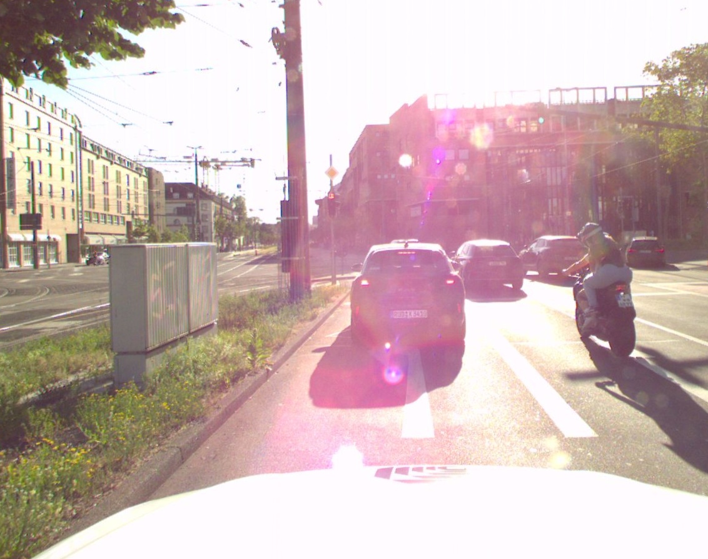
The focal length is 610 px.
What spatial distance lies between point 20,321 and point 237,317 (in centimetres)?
797

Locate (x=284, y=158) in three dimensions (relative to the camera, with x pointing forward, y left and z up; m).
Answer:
(13.89, 1.52, 2.74)

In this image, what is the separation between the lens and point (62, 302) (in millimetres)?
21047

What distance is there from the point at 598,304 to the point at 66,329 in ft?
36.7

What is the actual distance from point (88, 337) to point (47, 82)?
6.74m

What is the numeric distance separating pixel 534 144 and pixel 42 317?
224 feet

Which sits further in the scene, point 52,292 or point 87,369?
point 52,292

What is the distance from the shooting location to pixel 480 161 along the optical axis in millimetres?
75628

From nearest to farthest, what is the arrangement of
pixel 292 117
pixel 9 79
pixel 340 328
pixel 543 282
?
pixel 9 79 < pixel 340 328 < pixel 292 117 < pixel 543 282

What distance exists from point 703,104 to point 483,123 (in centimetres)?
3823

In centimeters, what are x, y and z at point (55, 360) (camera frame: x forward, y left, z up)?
(799, 362, -95)

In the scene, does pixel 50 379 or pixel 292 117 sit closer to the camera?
pixel 50 379

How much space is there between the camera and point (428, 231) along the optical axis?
77.3 metres

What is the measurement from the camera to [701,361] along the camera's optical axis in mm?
6915

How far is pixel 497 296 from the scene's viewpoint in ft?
50.3

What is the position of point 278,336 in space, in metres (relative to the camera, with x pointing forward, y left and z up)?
(8.63, 1.00, -0.75)

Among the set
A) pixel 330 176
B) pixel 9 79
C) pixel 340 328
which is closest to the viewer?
pixel 9 79

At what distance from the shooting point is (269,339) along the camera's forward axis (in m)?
8.61

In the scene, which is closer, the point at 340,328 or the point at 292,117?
the point at 340,328

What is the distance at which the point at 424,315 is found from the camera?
8.52m

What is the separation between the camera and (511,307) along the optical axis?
12870 millimetres

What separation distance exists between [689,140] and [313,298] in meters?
38.4

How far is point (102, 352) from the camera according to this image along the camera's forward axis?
8.71 meters
